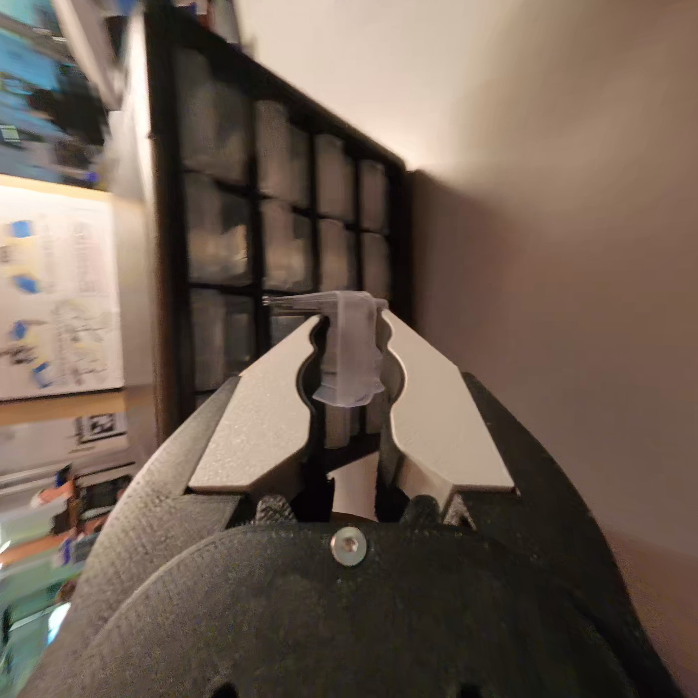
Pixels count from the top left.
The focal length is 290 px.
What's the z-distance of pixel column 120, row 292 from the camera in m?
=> 0.231 m.
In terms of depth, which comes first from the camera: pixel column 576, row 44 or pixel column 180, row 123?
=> Pixel column 180, row 123.
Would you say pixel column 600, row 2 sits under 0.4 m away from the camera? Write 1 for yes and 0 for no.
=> 1
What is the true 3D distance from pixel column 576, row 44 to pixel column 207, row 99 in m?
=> 0.233 m.
